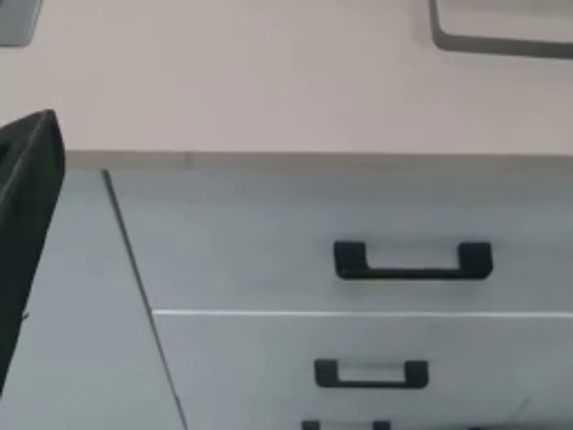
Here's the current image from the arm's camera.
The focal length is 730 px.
**what depth is the drawers at (x=415, y=299) at
Answer in a sentence.**
The z-distance from the camera to the drawers at (x=415, y=299) is 55.1 centimetres.

**Need depth of the spot at pixel (x=317, y=1) from the camera. Answer in a sentence.**
From the viewpoint of this photo, the spot at pixel (x=317, y=1) is 41.7 centimetres away.

**What's the depth of the spot at pixel (x=360, y=112) in this frame? Answer in a sentence.**
From where the picture was taken, the spot at pixel (x=360, y=112) is about 37.1 centimetres away.

